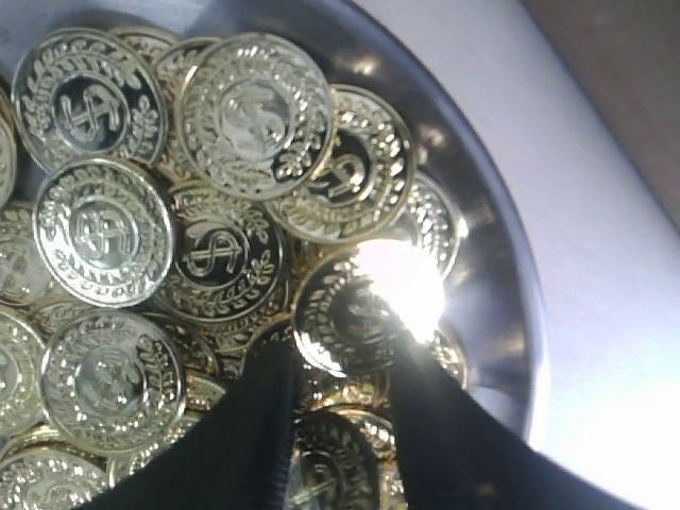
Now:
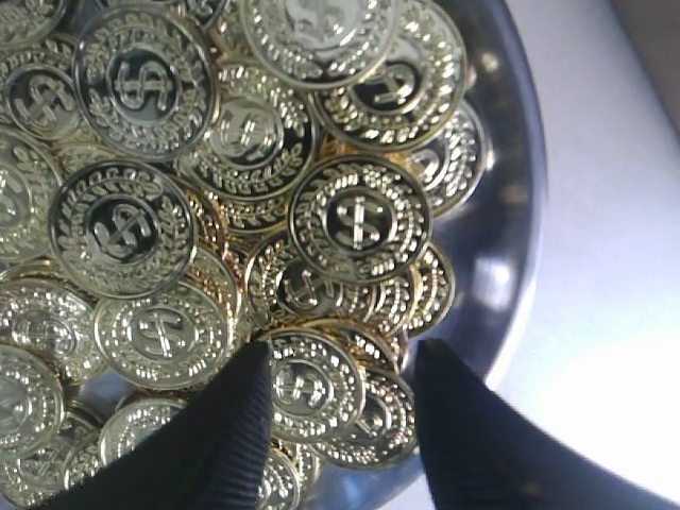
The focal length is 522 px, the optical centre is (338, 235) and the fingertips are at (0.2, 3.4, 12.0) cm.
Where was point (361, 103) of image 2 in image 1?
[317, 200]
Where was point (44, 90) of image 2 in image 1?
[12, 258]
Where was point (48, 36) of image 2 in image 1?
[5, 207]
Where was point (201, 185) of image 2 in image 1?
[179, 315]
